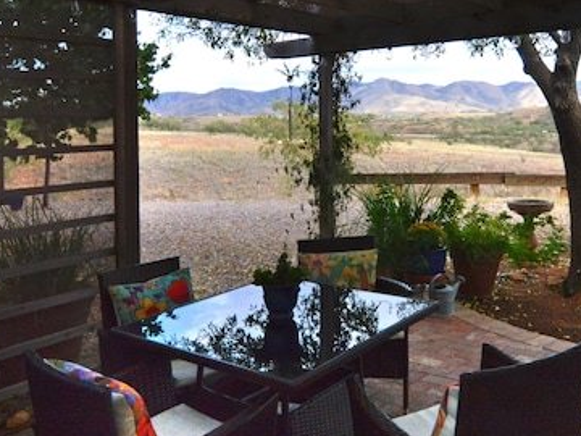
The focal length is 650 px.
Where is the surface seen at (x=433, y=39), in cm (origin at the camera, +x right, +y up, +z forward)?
(94, 117, 422)

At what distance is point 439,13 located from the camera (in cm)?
412

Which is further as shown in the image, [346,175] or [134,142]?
[346,175]

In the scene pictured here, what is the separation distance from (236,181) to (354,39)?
31.7ft

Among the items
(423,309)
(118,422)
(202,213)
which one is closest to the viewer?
(118,422)

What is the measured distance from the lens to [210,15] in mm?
3991

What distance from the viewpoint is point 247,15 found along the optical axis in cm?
417

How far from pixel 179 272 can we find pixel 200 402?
86 cm

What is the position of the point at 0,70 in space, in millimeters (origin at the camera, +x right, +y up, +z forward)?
(-1259, 649, 3045)

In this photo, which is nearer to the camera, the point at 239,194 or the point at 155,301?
the point at 155,301

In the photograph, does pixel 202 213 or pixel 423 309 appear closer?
pixel 423 309

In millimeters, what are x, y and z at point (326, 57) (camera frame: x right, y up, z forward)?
(288, 1249, 5089)

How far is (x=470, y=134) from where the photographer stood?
2481 cm

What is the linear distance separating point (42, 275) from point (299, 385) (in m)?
1.85

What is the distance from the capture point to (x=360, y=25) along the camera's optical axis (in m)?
4.59

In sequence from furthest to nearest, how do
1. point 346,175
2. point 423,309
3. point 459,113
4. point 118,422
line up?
1. point 459,113
2. point 346,175
3. point 423,309
4. point 118,422

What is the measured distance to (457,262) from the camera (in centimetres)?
493

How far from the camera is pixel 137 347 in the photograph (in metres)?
2.68

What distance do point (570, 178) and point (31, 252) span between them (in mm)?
3921

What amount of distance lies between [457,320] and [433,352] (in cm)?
67

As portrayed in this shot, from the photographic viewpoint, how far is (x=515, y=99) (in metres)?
49.4

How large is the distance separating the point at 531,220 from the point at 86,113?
369 cm

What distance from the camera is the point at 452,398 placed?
1.80 meters
